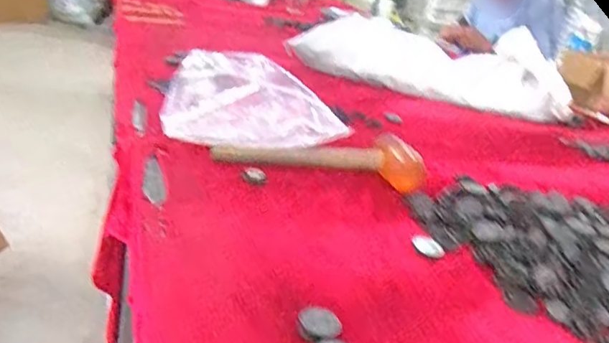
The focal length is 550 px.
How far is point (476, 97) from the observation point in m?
1.426

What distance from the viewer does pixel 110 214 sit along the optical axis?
2.594ft

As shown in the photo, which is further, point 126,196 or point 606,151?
point 606,151

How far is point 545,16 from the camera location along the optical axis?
2.273 m

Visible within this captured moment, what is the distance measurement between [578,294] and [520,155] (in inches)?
21.17

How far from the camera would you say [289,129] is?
2.498ft

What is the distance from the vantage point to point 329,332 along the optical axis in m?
0.446

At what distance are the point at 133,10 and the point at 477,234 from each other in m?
1.419

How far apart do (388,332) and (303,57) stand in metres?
0.974

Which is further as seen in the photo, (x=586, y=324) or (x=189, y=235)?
(x=189, y=235)

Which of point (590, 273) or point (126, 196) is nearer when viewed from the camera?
point (590, 273)

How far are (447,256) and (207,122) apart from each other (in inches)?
13.73

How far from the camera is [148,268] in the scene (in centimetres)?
80.8

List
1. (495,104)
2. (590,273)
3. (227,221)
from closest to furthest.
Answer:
1. (590,273)
2. (227,221)
3. (495,104)

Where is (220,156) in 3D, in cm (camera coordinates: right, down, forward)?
(-11.3, -2.1, 74.2)

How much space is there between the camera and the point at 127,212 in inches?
29.81

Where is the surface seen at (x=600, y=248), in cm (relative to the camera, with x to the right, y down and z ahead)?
(35.8, 9.3, 67.1)

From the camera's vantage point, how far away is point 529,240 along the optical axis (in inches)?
26.04

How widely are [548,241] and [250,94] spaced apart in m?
0.427

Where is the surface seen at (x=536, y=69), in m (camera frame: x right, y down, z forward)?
(0.605, -0.266, 1.442)

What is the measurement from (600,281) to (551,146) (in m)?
0.583

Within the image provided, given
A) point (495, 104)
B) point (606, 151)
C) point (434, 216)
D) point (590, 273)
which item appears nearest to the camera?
point (590, 273)

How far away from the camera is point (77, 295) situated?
68.89 inches
